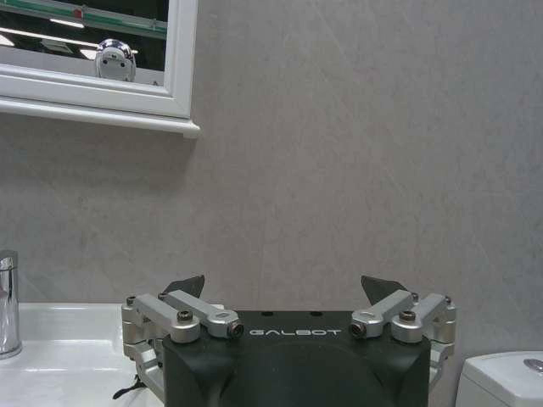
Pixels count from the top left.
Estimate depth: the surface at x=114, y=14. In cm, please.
Roughly 56.2 centimetres.
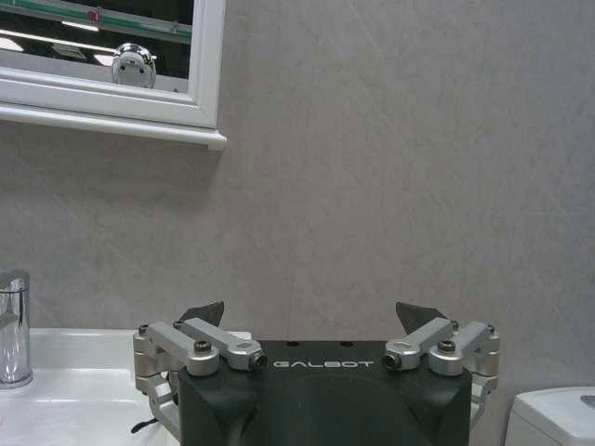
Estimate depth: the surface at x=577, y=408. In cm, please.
Roughly 76.0 centimetres.
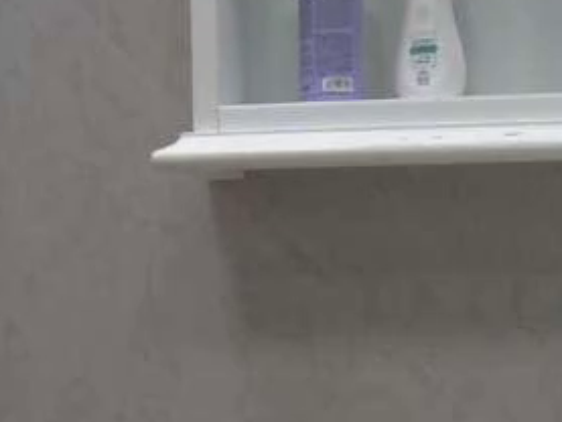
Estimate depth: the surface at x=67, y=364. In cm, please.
Roughly 64.9 centimetres.
